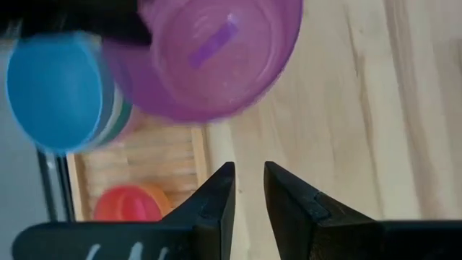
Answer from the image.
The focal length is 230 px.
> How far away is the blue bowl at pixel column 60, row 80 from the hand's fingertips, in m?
I'd put it at 0.329 metres.
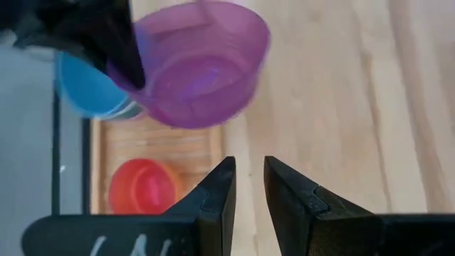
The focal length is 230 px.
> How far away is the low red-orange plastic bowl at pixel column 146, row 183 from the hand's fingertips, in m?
I'd put it at 0.336 metres.
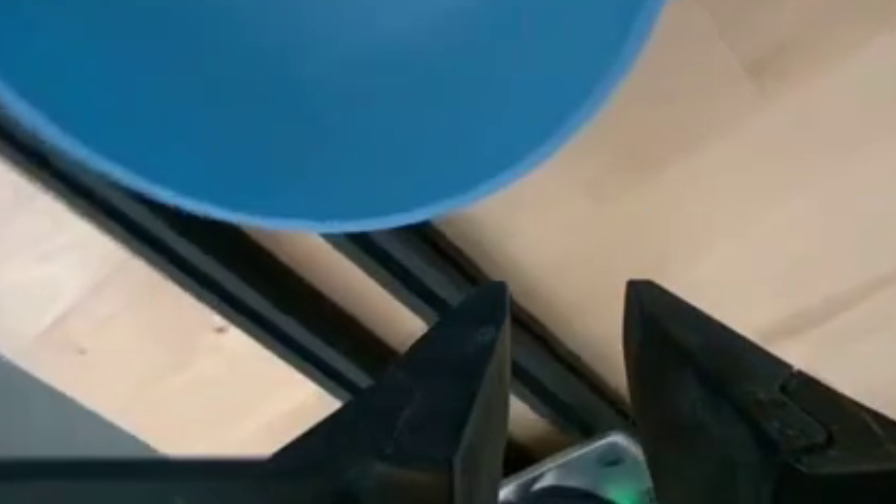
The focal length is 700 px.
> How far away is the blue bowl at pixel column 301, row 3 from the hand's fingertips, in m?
I'd put it at 0.110 metres.
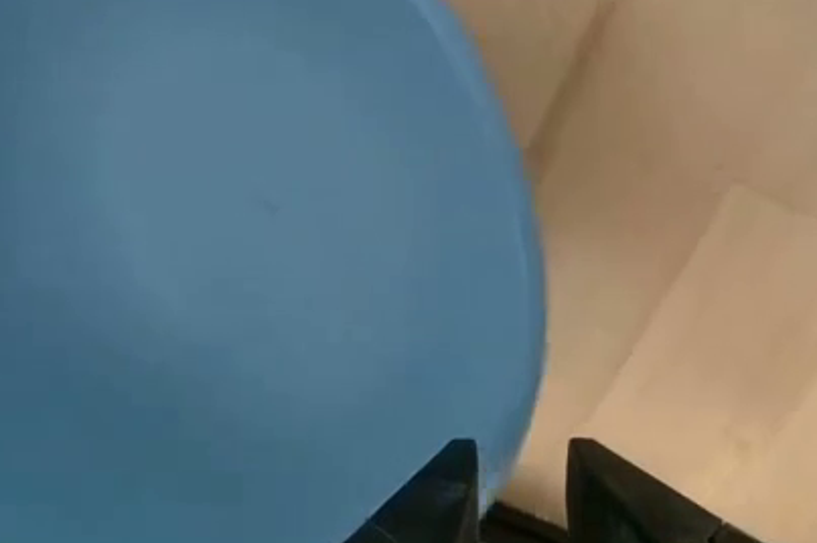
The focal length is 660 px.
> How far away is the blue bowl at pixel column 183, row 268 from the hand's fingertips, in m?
I'd put it at 0.109 metres.
